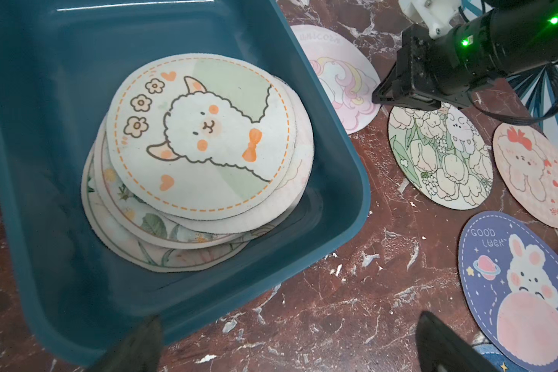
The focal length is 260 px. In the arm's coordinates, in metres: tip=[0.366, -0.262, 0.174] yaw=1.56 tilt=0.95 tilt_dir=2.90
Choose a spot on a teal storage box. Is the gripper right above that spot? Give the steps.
Teal storage box: pixel (42, 148)
Where the gripper would land: (236, 313)
Gap right in the picture ≈ -0.167 m
Gap up in the picture ≈ 0.111 m
Picture right, in the arm's axes = (cos(yaw), sin(yaw)) = (cos(1.56), sin(1.56)) = (0.011, 1.000)
Picture up, in the arm's axes = (-sin(yaw), cos(yaw)) = (-1.000, 0.011)
Move = gap right · picture right + gap up · picture up = -0.167 · (0.011, 1.000) + 0.111 · (-1.000, 0.011) = (-0.113, -0.166) m
New position = tip + move = (0.366, -0.262) + (-0.113, -0.166) = (0.253, -0.428) m
Length of the move = √((-0.113)² + (-0.166)²) = 0.201 m
Lined up (within 0.02 m)? 0.201 ≥ 0.02, so no
